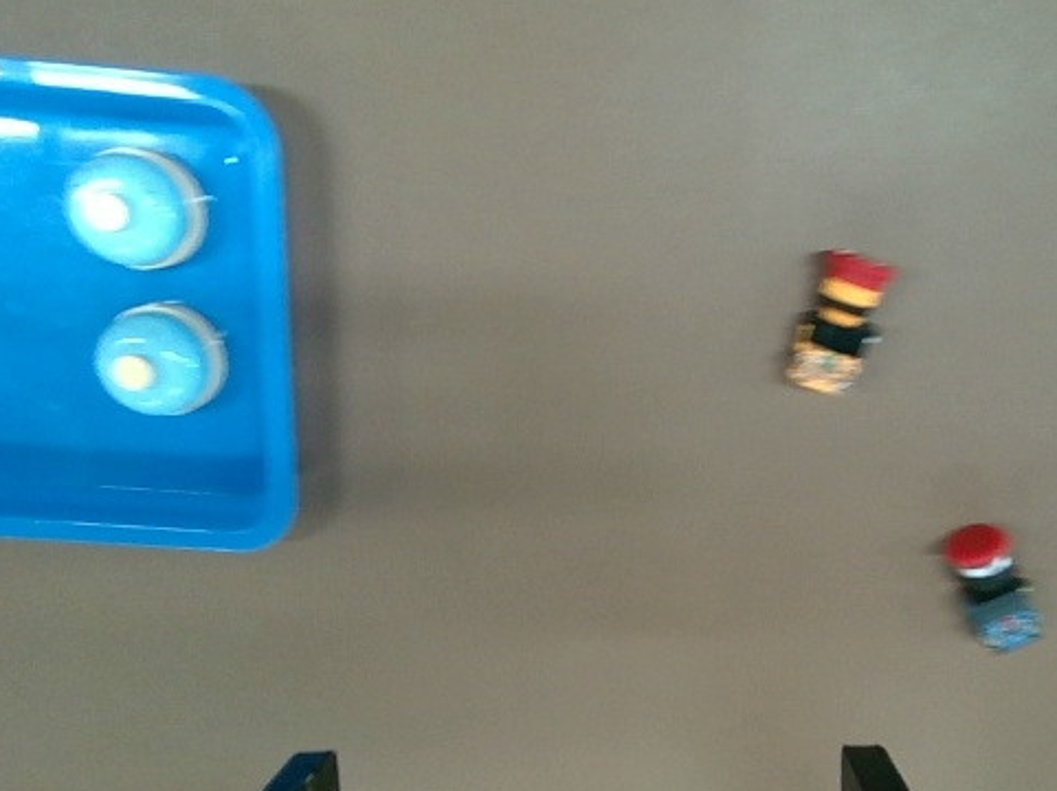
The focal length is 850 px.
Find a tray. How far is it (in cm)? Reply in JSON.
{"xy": [249, 519], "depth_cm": 50.5}
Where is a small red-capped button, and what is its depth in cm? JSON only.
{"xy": [994, 585], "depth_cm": 52.8}
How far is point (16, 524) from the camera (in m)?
0.499
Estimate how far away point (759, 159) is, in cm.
47.1
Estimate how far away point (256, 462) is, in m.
0.517
